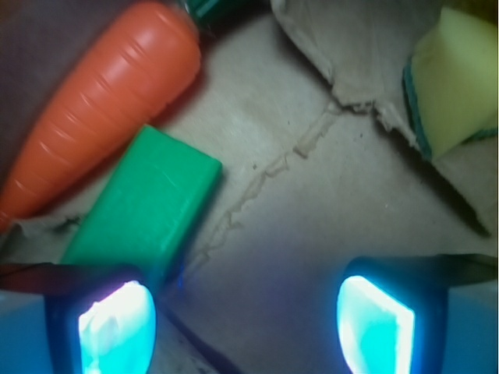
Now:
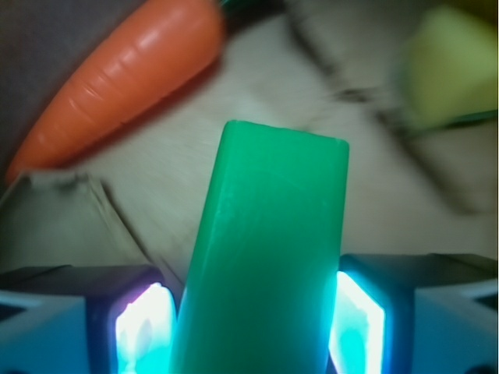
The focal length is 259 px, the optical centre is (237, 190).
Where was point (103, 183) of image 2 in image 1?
hidden
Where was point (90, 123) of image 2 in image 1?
[65, 165]
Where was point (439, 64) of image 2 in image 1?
[455, 78]
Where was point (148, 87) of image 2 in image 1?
[123, 121]
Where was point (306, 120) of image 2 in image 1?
[302, 138]
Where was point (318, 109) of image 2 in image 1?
[315, 125]
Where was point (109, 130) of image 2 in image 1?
[88, 168]
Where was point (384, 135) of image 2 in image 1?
[391, 150]
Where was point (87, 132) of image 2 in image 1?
[65, 173]
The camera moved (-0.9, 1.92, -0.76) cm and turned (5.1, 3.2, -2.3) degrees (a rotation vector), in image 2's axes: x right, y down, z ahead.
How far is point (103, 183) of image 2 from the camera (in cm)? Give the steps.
In image 1: hidden, so can't triangulate
Estimated depth ~ 9.7 cm
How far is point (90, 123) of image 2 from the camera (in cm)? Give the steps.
In image 1: (65, 165)
Lens distortion: too large to triangulate
Estimated depth ~ 8.4 cm
